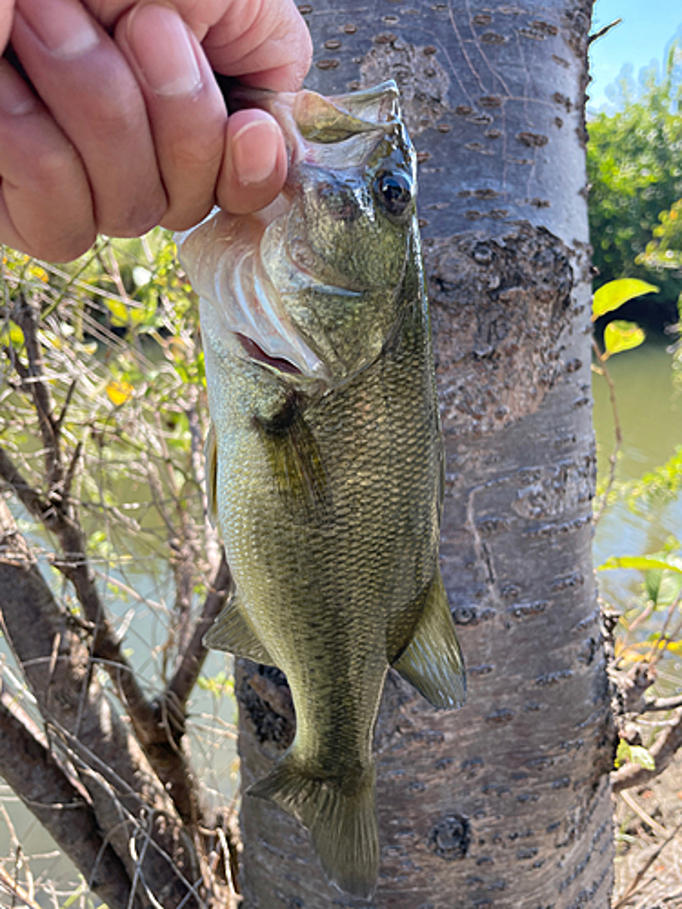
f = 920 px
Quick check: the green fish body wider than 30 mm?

yes

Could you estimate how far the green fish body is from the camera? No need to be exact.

about 271 mm

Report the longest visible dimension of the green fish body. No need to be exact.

about 235 mm

